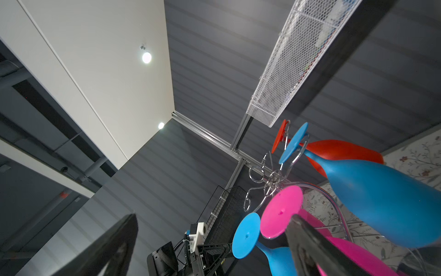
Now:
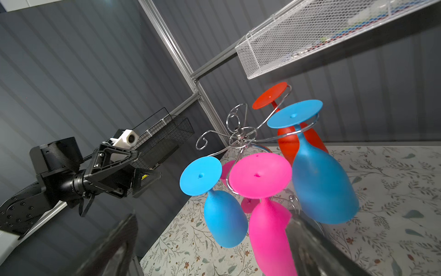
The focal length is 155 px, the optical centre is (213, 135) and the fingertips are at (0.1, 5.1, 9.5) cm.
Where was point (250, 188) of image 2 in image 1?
[274, 227]
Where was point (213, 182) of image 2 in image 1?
[256, 237]
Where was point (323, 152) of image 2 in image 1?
[348, 162]
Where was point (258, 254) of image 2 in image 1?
out of view
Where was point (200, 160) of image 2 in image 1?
[244, 220]
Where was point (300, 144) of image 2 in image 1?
[320, 164]
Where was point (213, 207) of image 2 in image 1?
[276, 268]
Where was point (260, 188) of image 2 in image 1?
[282, 223]
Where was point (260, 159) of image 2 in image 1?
[282, 197]
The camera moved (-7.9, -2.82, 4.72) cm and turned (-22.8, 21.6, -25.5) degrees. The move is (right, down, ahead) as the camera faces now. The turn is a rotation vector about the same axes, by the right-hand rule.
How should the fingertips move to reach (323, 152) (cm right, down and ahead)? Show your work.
In image 1: (348, 162)
Lens distortion: small
With the camera's turn undone = (348, 162) rotated by (22.8, -21.6, 25.5) degrees = (259, 134)
Parallax in x = 259 - 323 = -64 px
Pixels from centre = 259 - 213 = 46 px
Depth = (focal length * move right - pixels from centre * move ahead) / parallax = (155 * (-7.9) - 46 * 4.72) / (-64) = (-1224.5 - 217.12) / (-64) = -1441.62 / (-64) = 22.5 cm
Right of the camera = (x - centre x) * depth / focal length = (323 - 213) * 22.5 / 155 = 16.0 cm
Down from the camera = (y - centre y) * depth / focal length = (152 - 135) * 22.5 / 155 = 2.5 cm
From the fingertips = (right, down, depth) - fingertips = (16.0, 2.5, 22.5) - (0.1, 5.1, 9.5) = (15.9, -2.6, 13.0) cm
Between the fingers? no
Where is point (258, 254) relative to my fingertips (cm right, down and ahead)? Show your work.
In image 1: out of view, so can't triangulate
Depth: about 22.5 cm
Right of the camera: about 6.6 cm
Down from the camera: about 16.2 cm
From the fingertips = (right, down, depth) - fingertips = (6.6, 16.2, 22.5) - (0.1, 5.1, 9.5) = (6.5, 11.1, 13.0) cm
Between the fingers? no
